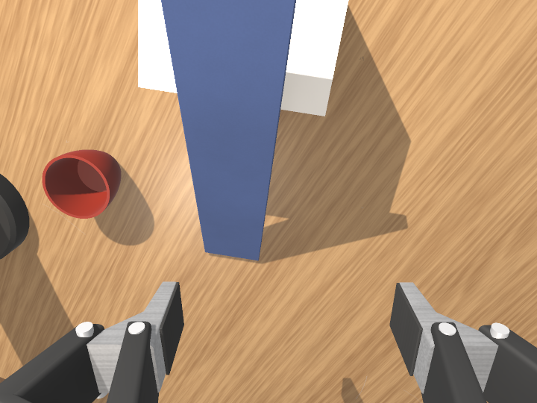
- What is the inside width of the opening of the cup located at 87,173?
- about 4.5 cm
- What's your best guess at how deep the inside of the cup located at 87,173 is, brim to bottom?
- about 3.3 cm
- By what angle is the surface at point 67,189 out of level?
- about 79°
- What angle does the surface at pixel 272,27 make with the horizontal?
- about 35°
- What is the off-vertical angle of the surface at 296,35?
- about 90°
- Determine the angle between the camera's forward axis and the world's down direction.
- about 24°
